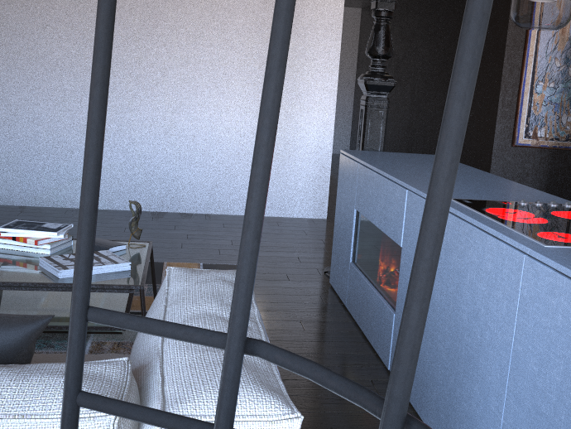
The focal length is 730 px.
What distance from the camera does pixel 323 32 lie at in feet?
20.8

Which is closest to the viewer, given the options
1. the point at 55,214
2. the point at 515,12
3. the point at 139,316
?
the point at 139,316

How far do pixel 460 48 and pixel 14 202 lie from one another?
639 cm

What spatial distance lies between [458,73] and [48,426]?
45.7 inches

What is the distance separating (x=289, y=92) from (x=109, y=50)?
5.99 metres

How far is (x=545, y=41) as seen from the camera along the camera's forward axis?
21.5 feet

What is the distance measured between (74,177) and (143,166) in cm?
59

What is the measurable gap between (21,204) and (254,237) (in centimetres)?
626

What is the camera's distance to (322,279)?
4.64 m

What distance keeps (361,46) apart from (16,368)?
1118cm

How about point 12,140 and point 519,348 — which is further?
point 12,140

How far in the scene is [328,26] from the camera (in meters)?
6.33

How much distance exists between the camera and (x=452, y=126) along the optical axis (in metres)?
0.33

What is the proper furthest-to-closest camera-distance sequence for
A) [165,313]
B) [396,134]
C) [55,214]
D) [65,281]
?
[396,134]
[55,214]
[65,281]
[165,313]

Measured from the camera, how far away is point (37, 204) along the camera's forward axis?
20.7ft

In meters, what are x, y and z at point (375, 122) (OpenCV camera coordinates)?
(0.56, -0.58, 4.57)

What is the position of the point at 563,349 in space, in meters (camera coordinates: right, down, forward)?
(0.68, 0.33, 1.77)

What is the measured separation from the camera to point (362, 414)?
2.80 metres

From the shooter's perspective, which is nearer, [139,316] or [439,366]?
[139,316]

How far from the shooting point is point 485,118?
6.94 m

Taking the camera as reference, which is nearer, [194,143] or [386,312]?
[386,312]

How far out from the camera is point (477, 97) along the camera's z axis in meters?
7.17

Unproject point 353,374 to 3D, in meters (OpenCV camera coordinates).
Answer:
(0.30, 0.70, 3.17)
